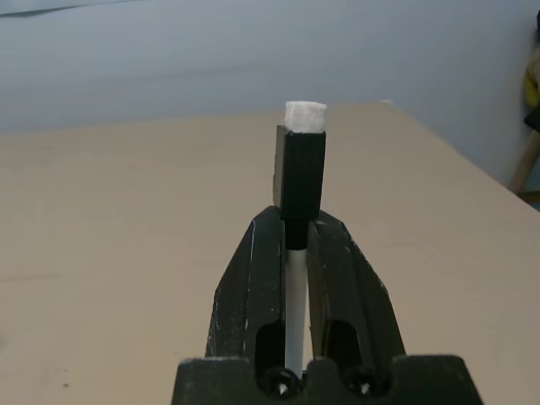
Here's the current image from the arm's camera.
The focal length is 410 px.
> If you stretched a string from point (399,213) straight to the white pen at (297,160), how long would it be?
0.45 m.
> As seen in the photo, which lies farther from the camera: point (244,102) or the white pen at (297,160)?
Point (244,102).
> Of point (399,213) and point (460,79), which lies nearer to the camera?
Point (399,213).
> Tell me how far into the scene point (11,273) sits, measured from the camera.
0.46 m.
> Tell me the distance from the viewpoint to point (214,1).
1.18 m.
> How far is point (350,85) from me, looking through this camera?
1.36 m.
